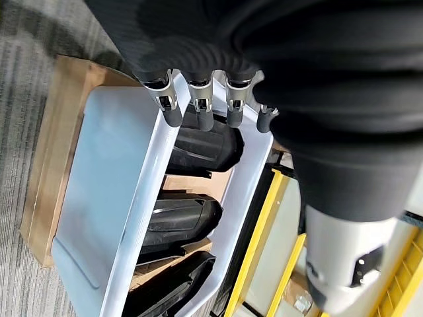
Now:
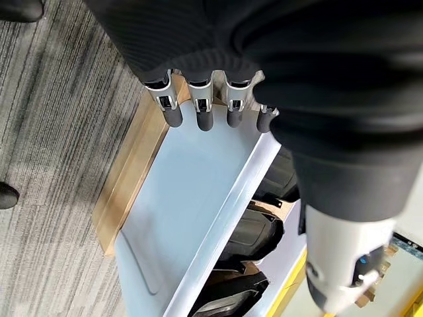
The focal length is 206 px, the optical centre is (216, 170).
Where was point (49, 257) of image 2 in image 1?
out of view
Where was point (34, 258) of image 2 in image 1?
out of view
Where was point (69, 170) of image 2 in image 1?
out of view
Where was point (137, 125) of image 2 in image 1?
[48, 121]
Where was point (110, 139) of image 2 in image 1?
[19, 142]
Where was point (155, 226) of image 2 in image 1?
[87, 223]
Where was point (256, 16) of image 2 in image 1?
on the gripper
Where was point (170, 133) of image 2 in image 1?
[84, 124]
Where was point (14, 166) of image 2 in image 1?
out of view
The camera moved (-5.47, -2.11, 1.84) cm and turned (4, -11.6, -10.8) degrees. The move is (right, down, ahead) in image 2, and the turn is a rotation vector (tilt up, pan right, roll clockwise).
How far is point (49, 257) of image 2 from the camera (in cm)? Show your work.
Same point in image 1: out of view, so can't triangulate
Estimated depth ≈ 59.0 cm
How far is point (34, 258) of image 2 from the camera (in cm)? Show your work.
Same point in image 1: out of view, so can't triangulate
Estimated depth ≈ 56.9 cm
